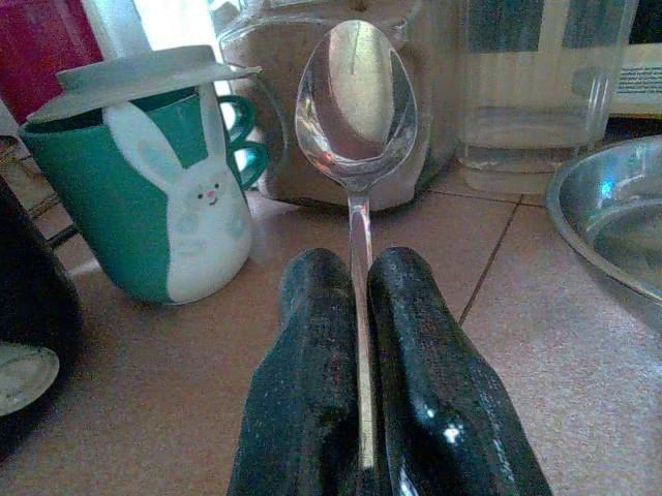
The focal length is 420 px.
- What's the depth to the bunny mug at pixel <155, 190>?
(A) 342 mm (B) 165 mm
- B
- how far is it the spoon at pixel <356, 115> to the bunny mug at pixel <155, 190>
(A) 87 mm (B) 27 mm (C) 158 mm (D) 48 mm
- A
- Of point <319, 421> and the spoon at pixel <356, 115>, which one is farther from the camera?
(A) the spoon at pixel <356, 115> (B) point <319, 421>
- A
- camera distance: point <419, 292> less than point <164, 160>?
(A) No (B) Yes
- B
- Is point <139, 145> more remote from the camera than point <474, 73>?
(A) No (B) Yes
- A
